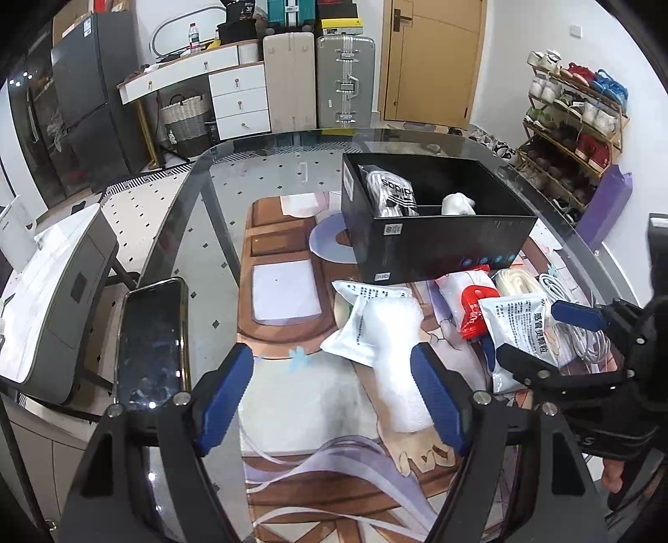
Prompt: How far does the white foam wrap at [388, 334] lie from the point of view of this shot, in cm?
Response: About 16.1 centimeters.

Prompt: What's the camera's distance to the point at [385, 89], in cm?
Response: About 163.6 centimeters.

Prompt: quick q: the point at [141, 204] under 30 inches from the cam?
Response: No.

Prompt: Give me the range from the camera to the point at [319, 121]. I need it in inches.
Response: About 55.5 inches.

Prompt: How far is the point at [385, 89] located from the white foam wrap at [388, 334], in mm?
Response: About 2180 millimeters.

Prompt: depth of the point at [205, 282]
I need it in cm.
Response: About 23.5 centimeters.

